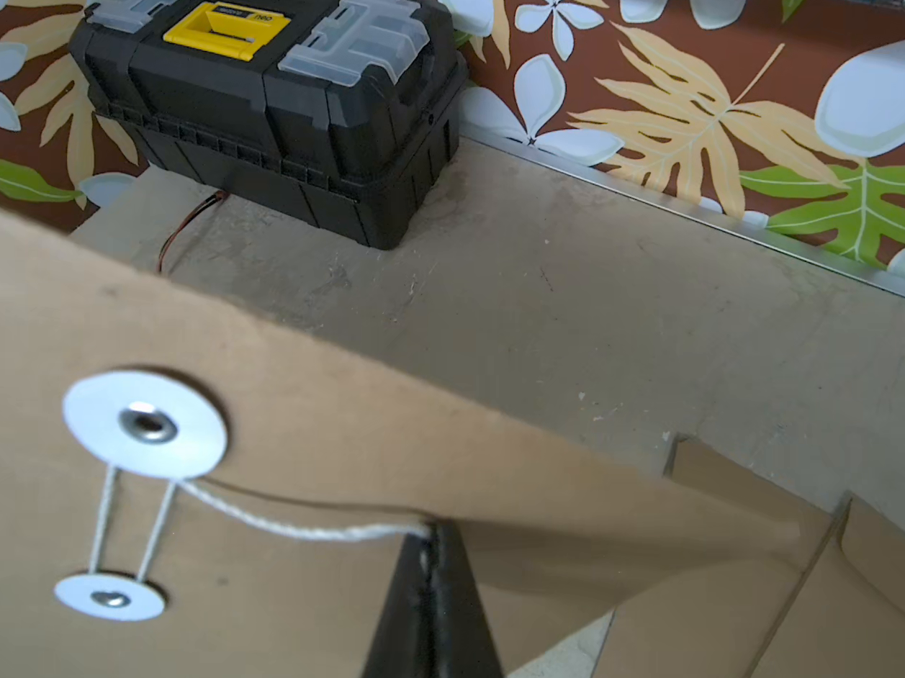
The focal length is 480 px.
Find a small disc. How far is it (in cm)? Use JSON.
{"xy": [144, 422], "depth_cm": 7.5}
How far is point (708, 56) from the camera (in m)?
0.445
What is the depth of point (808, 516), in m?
0.360
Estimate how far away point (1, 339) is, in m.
0.066
